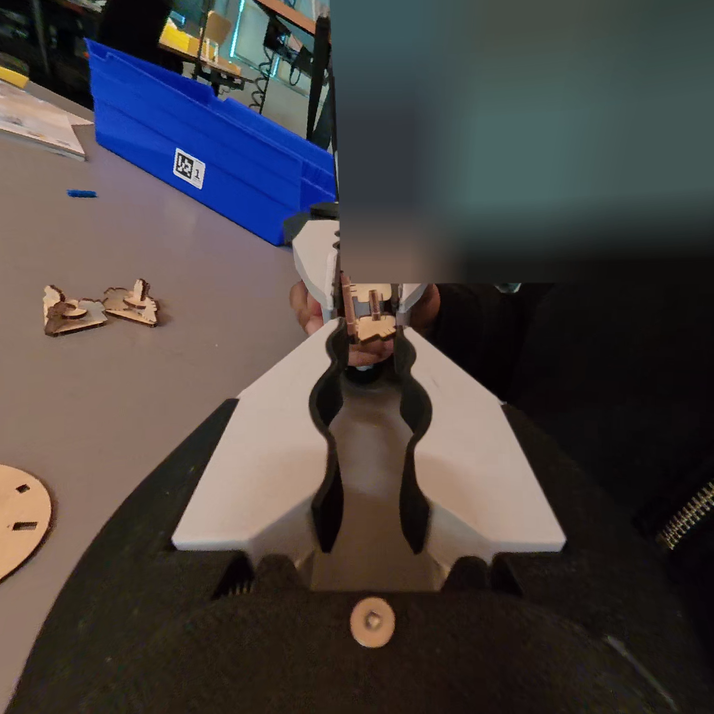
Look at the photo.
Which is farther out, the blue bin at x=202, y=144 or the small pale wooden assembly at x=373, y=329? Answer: It's the blue bin.
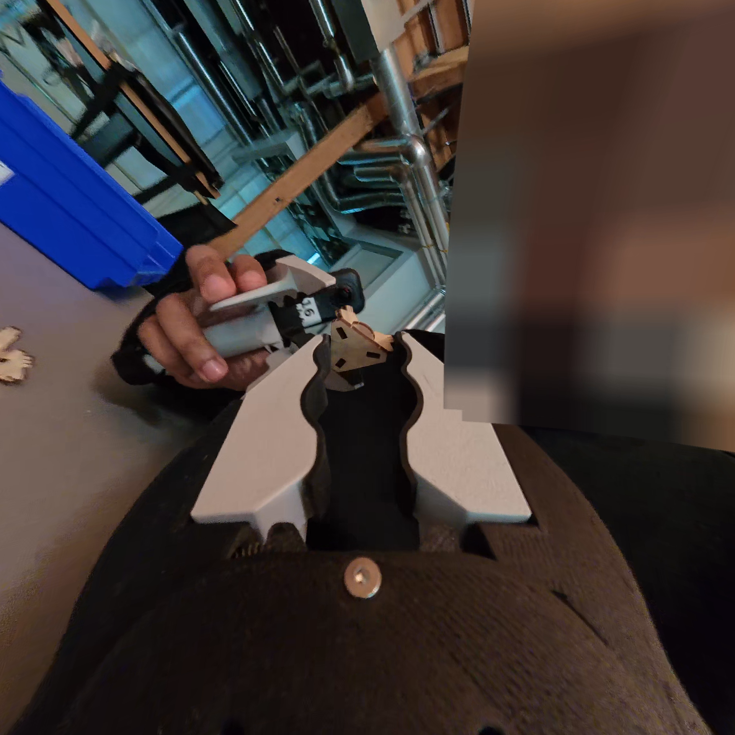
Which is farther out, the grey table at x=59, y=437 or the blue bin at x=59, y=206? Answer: It's the blue bin.
